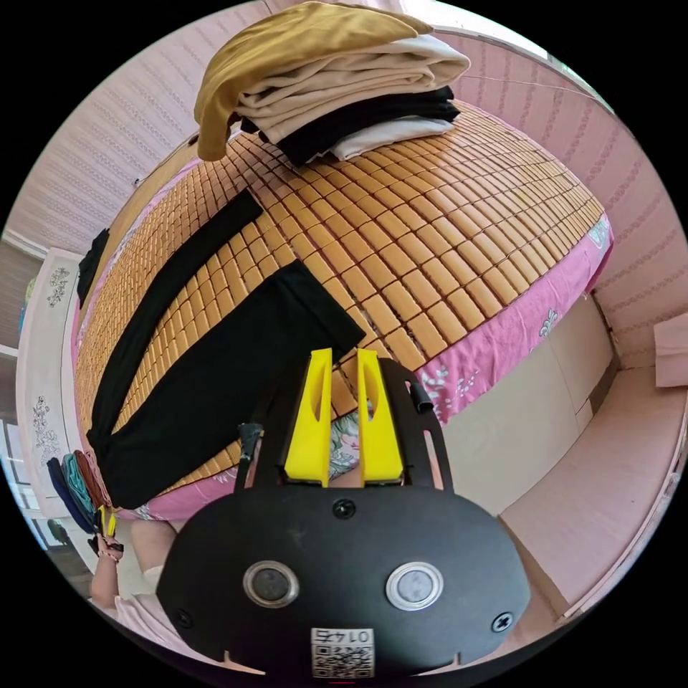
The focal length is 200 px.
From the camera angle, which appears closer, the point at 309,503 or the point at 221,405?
the point at 309,503

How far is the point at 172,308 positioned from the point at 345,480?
1.026ft

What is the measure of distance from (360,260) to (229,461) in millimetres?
242

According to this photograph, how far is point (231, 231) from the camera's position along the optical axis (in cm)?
21.3

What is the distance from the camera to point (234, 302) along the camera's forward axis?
196 mm

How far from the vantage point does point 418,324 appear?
0.16 meters

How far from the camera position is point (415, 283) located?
0.16 meters

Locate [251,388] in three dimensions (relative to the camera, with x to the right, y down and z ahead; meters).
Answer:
(-0.088, 0.035, 0.175)

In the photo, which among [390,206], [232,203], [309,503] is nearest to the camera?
[309,503]

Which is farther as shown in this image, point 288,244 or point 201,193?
point 201,193

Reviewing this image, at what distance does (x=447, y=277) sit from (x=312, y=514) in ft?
0.60

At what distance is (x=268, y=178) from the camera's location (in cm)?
22.6

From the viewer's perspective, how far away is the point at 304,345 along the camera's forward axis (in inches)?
6.70

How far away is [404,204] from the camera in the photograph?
173mm

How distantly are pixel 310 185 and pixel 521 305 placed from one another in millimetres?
272

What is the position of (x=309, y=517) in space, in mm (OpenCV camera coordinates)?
(-9, 43, 42)

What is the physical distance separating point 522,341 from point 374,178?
24.3cm

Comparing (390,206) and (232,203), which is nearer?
(390,206)

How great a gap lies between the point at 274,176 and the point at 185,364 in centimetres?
29.2

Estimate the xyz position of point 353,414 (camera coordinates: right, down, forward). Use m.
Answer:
(0.006, 0.052, 0.161)

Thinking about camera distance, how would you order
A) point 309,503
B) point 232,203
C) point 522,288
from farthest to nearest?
1. point 232,203
2. point 522,288
3. point 309,503

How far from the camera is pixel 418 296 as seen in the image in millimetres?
159

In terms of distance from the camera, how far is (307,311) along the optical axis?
0.17 meters
